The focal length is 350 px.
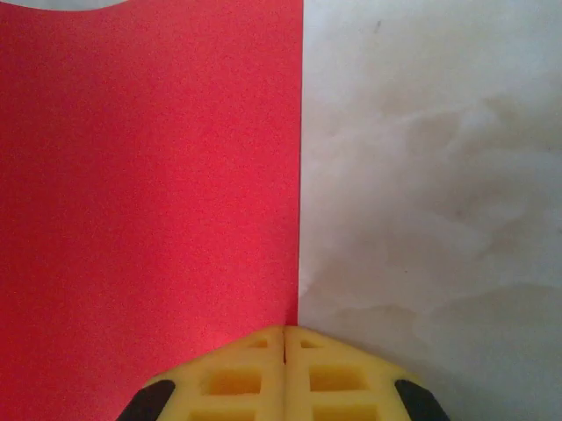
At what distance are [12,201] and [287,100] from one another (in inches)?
4.31

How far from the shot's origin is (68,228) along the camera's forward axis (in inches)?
4.61

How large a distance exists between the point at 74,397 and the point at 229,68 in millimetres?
134

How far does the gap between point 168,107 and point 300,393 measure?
7.9 centimetres

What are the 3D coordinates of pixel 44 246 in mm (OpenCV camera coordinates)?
(-85, 11, 122)

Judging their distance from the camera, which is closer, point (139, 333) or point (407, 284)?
point (407, 284)

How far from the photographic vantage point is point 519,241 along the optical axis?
60mm

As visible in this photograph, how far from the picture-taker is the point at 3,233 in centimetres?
12.7

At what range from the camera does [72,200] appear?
0.115 meters

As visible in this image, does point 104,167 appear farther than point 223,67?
Yes

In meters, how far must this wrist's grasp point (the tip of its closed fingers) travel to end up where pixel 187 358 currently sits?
0.035

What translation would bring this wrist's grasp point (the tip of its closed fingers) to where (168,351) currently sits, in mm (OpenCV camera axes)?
(-37, 9, 17)

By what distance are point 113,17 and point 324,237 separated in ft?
0.289

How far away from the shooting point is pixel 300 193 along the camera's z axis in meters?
0.084

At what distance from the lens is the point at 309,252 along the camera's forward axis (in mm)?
85

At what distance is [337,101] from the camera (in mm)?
74

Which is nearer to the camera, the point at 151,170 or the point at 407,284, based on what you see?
the point at 407,284

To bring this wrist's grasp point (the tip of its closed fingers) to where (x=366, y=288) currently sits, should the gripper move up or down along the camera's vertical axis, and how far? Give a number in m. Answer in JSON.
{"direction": "up", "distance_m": 0.018}

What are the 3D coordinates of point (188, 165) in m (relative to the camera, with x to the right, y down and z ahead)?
(-0.026, -0.014, 0.096)

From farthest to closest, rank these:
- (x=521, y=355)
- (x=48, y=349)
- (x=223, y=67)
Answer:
(x=48, y=349)
(x=223, y=67)
(x=521, y=355)

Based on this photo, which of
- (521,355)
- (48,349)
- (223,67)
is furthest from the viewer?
(48,349)

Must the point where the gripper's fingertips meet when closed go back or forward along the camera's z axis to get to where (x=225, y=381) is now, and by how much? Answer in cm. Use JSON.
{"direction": "back", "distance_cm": 2.1}

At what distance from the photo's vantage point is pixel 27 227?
12.3cm

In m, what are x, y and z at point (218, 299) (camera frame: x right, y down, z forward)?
(-0.018, 0.025, 0.099)

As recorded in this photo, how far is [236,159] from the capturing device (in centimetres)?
9.0

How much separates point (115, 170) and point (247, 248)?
0.050 metres

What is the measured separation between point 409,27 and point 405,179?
1.12 inches
